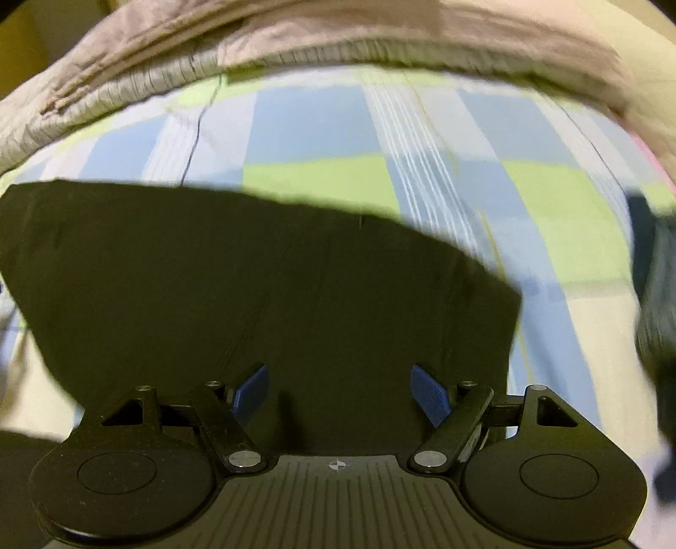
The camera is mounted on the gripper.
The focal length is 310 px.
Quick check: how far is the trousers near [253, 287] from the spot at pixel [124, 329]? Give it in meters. 0.117 m
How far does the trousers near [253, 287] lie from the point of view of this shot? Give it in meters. 0.236 m
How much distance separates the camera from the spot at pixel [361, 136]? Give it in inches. 12.9 in
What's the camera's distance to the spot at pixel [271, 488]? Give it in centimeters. 5.1 cm
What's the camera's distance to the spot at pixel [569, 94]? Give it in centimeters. 40.3 cm
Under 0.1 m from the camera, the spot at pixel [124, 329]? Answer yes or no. no
